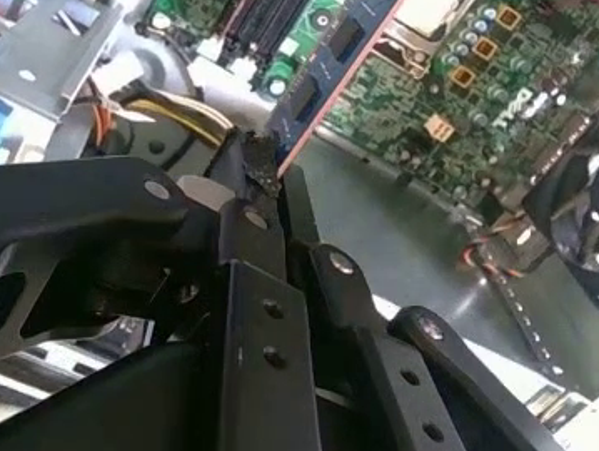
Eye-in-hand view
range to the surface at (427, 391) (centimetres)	9.2
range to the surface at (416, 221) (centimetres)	37.2
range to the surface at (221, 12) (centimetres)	34.2
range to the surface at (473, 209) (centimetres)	42.0
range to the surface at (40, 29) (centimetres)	27.0
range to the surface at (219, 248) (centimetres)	10.7
